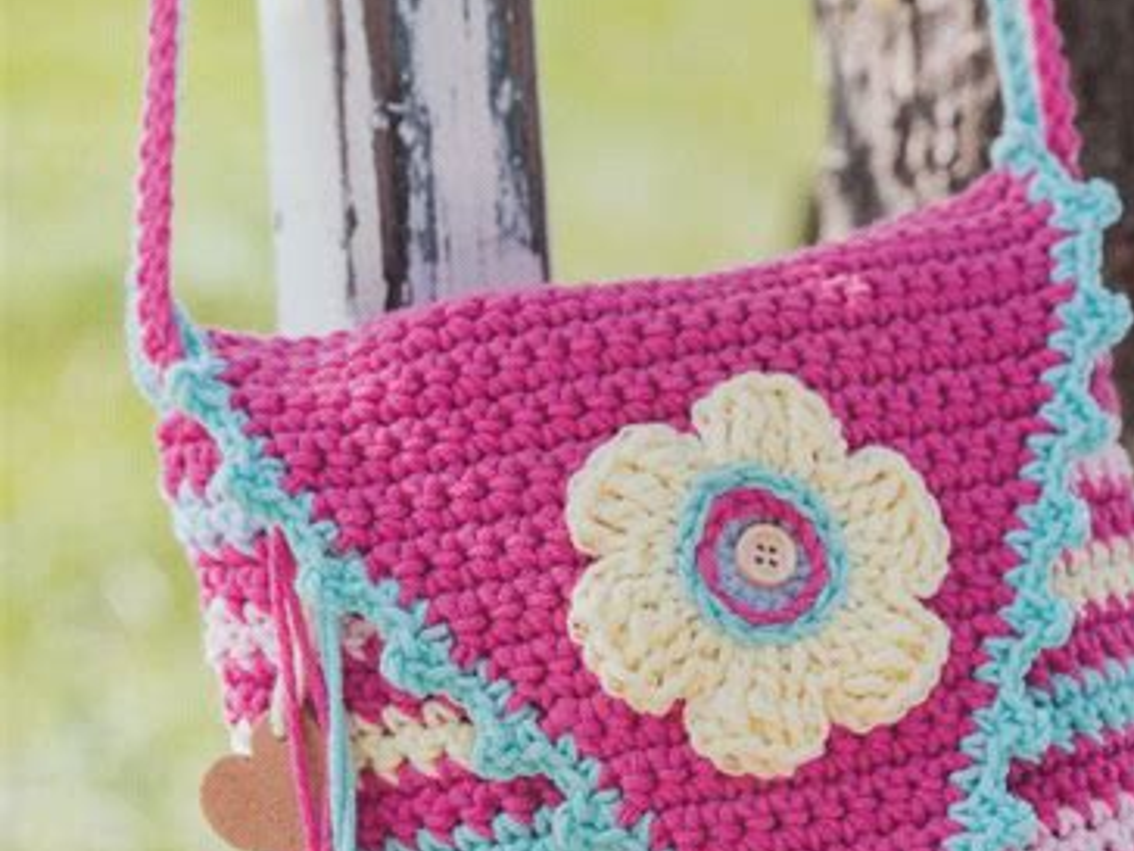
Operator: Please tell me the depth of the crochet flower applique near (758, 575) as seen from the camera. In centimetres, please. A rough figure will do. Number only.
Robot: 80
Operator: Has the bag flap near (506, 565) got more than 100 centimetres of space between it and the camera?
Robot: No.
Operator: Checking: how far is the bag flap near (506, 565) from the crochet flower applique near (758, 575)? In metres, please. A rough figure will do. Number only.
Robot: 0.05
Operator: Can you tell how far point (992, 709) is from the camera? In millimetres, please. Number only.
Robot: 820
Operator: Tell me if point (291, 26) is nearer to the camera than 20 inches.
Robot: No.
